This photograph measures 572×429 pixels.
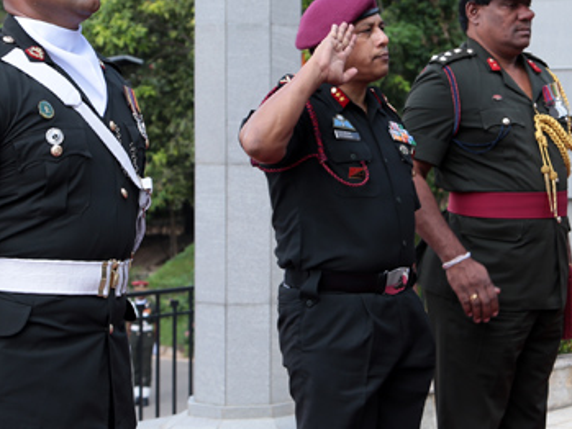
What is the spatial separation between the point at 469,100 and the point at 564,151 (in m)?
0.44

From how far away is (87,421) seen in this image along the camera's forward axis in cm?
318

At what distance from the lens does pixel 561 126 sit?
16.2 ft

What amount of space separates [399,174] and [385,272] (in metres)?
0.32

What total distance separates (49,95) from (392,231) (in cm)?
131

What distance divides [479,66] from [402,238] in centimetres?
106

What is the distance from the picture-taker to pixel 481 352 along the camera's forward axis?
4.78m

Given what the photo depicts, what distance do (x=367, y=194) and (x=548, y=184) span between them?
1042 millimetres

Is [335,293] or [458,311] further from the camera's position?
[458,311]

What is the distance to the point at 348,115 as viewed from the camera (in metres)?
4.16

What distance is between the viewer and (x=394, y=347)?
4053 millimetres

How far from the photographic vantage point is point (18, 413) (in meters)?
3.09

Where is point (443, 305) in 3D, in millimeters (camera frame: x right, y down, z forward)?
(573, 332, 4834)

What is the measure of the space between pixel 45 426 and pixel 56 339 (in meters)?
0.20

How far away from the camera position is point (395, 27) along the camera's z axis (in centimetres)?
2120

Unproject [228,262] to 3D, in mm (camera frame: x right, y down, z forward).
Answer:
(-309, 262, 7285)

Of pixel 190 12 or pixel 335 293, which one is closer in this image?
pixel 335 293

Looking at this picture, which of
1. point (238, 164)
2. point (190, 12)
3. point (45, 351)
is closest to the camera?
point (45, 351)

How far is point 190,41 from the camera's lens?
23805mm

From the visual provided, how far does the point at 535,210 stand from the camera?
4825 millimetres

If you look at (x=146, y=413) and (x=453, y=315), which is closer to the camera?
(x=453, y=315)

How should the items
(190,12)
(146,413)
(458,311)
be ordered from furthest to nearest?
(190,12) → (146,413) → (458,311)

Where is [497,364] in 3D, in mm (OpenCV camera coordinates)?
(764, 543, 4781)
